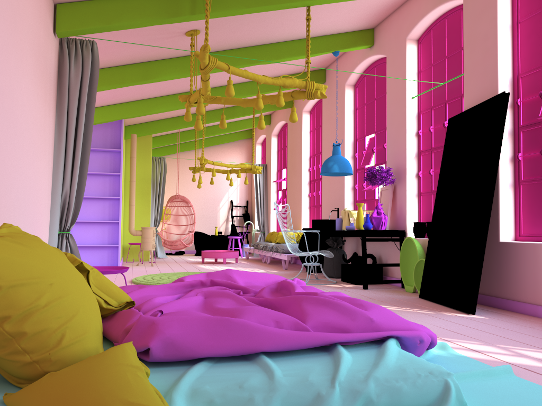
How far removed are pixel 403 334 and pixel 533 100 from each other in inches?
142

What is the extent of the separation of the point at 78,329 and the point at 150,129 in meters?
9.28

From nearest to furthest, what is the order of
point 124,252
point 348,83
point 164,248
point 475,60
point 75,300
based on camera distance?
point 75,300 < point 475,60 < point 348,83 < point 124,252 < point 164,248

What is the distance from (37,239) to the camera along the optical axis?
7.02 ft

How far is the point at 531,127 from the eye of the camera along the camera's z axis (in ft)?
15.9

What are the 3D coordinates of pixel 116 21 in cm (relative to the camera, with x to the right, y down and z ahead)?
(-152, -184, 462)

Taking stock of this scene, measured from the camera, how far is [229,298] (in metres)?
2.67

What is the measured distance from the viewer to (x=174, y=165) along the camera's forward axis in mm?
14886

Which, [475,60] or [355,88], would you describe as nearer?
[475,60]

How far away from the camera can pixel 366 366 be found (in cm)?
204

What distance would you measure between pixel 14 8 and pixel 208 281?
2.19 meters

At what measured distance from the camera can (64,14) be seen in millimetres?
4485

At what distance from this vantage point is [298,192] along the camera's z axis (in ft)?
36.4

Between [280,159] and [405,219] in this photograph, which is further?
[280,159]

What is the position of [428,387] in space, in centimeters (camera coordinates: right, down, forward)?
(66, 76, 198)

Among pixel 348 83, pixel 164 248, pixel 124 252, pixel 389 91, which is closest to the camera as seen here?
pixel 389 91

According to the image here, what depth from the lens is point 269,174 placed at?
13.6 m

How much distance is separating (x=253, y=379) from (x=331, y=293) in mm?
1193

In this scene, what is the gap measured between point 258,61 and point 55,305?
5.98m

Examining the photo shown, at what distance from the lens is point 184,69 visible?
22.3ft

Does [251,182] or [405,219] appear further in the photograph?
[251,182]

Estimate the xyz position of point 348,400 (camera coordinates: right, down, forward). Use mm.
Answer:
(304, 759, 1853)

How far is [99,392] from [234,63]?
6210 millimetres
